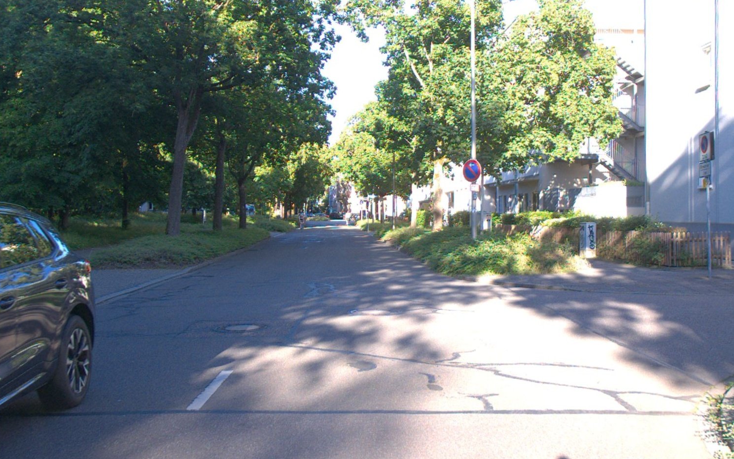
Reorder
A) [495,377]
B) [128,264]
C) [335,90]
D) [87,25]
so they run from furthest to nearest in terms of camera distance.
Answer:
1. [335,90]
2. [87,25]
3. [128,264]
4. [495,377]

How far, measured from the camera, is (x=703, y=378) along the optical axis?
23.8ft

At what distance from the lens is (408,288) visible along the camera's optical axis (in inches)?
604

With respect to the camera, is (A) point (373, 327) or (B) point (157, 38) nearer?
(A) point (373, 327)

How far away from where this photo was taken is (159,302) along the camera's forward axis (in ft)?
43.6

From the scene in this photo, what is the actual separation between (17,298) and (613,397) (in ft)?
15.1

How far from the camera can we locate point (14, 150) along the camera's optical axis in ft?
106

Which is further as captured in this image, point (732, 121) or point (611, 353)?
point (732, 121)

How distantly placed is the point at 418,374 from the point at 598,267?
1310 centimetres

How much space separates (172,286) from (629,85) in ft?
120

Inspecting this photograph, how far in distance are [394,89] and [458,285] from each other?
910 inches

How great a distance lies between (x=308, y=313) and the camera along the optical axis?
1170cm

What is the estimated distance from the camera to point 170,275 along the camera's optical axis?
1959 centimetres

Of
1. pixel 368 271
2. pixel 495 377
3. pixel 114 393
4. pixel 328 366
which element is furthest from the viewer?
pixel 368 271

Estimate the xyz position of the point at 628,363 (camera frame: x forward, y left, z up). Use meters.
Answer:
(7.80, -2.59, -1.26)

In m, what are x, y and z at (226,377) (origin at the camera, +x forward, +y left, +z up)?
(7.34, 1.28, -1.29)

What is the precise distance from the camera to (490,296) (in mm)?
13685

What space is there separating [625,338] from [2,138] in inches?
1139

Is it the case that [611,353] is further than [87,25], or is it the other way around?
[87,25]

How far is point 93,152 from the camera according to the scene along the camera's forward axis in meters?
31.3

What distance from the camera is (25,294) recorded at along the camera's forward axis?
5.59 metres

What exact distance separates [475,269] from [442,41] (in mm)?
16647

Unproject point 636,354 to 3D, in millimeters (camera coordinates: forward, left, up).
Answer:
(8326, -2845, -1255)
